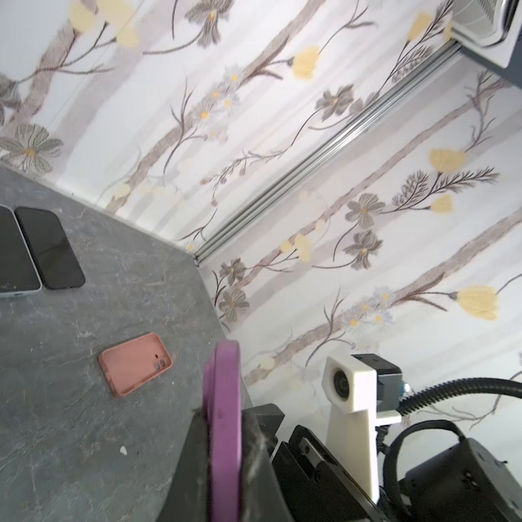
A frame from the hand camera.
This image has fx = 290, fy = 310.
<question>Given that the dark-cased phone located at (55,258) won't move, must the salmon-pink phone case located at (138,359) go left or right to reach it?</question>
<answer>left</answer>
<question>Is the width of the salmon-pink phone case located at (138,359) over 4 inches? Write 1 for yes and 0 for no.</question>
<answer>0</answer>
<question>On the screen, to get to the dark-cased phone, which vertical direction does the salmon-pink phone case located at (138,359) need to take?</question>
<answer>up</answer>
